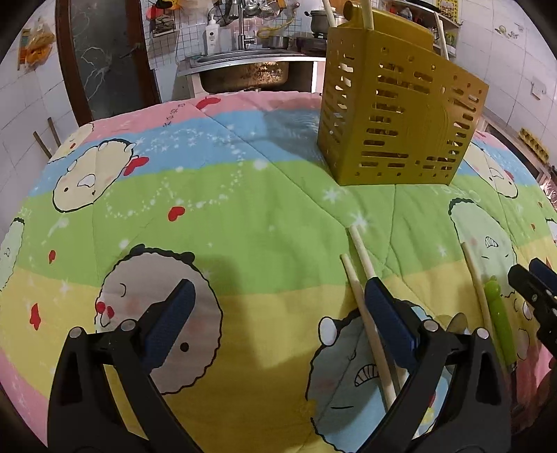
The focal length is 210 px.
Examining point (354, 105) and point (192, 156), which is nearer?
point (354, 105)

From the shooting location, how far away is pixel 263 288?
0.120 m

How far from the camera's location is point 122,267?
4.79 inches

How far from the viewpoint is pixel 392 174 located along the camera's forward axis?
173mm

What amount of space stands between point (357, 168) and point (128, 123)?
35.5cm

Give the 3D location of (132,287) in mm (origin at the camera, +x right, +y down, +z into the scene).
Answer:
(-97, 43, 114)

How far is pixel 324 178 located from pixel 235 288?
0.375 ft

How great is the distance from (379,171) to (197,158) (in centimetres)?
17.0

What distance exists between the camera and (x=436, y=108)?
12.1cm

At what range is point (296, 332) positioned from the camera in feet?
0.341

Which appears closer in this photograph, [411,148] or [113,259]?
[113,259]

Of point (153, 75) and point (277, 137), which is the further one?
point (153, 75)

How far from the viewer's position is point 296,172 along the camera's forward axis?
0.592 ft

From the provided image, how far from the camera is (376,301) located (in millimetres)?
94

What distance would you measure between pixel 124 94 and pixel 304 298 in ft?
5.239

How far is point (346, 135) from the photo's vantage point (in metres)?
0.148

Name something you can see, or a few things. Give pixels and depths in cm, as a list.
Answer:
- soft quilt [244,216]: 15.2 cm
- chopsticks [365,313]: 10.8 cm
- yellow utensil holder [396,114]: 12.9 cm

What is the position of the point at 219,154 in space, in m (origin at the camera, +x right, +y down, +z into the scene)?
(-0.058, -0.066, 0.197)
